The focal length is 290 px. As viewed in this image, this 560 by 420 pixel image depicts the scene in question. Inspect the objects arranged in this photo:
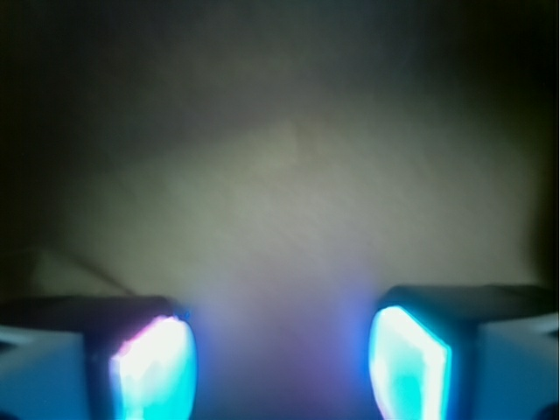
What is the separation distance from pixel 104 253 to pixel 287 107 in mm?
62

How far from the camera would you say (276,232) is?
75 millimetres

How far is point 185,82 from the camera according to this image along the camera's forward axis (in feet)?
0.250

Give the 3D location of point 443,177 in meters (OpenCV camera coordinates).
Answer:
(0.046, -0.010, 0.073)

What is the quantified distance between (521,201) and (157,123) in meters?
0.100

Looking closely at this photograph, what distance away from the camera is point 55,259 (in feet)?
0.242

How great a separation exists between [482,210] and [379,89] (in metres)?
0.042

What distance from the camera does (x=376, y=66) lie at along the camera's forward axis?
0.253 feet

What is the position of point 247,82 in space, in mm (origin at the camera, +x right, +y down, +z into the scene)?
(-5, -35, 77)

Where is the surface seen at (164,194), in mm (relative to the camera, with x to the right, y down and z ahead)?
(-27, -5, 76)

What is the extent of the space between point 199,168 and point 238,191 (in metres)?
0.012

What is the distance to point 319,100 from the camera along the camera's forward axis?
77mm

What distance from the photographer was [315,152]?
77 mm

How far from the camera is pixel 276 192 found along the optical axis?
77 mm

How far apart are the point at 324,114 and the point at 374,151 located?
0.055 ft

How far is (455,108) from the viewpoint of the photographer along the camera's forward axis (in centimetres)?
7.7

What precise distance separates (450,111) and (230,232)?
6.9cm

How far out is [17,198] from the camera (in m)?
0.074
